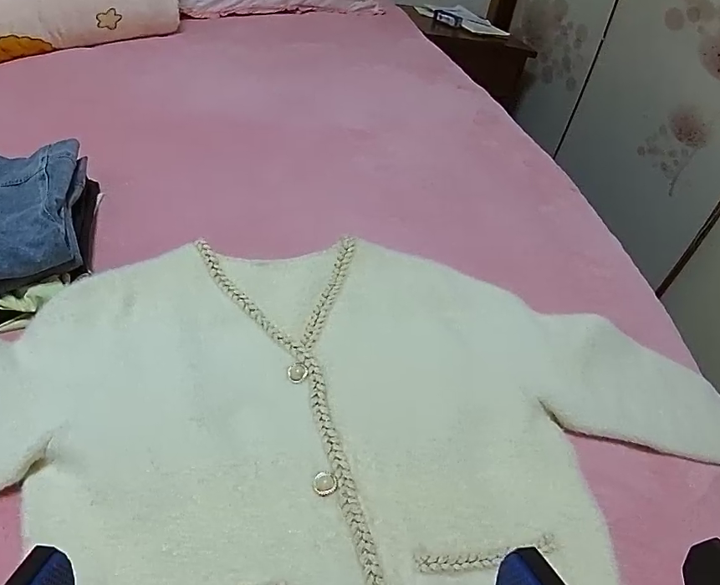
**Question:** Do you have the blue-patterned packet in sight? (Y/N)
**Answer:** N.

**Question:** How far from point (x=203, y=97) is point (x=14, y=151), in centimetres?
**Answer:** 37.3

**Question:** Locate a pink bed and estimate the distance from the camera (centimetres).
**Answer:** (x=247, y=150), 82.0 cm

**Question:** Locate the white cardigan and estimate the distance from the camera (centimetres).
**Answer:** (x=282, y=510), 41.5 cm

